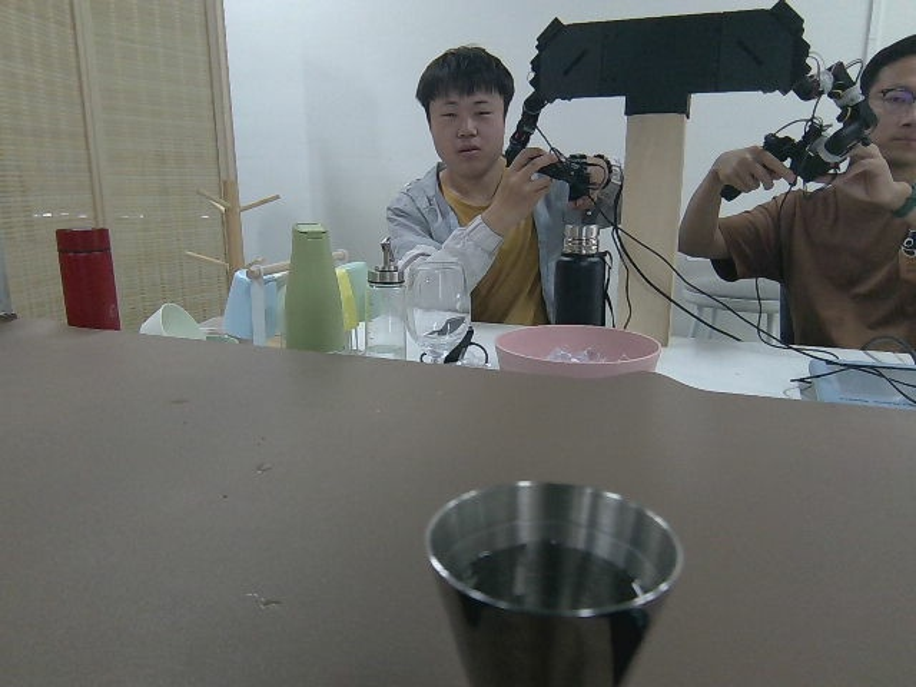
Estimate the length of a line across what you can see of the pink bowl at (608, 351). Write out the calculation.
Actual span ~ 19.6 cm
Opposite edges: (497, 351), (660, 351)
Apparent span = 660 - 497 = 163 px
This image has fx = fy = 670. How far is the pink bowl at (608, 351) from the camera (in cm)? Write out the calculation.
Distance = focal length * actual span / apparent span = 670 * 19.6 / 163 = 80.6 cm
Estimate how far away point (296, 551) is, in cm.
33.7
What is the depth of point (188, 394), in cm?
58.6
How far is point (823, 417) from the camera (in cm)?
53.0
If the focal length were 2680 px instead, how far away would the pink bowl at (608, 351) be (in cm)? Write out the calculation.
Distance = focal length * actual span / apparent span = 2680 * 19.6 / 163 = 322.3 cm
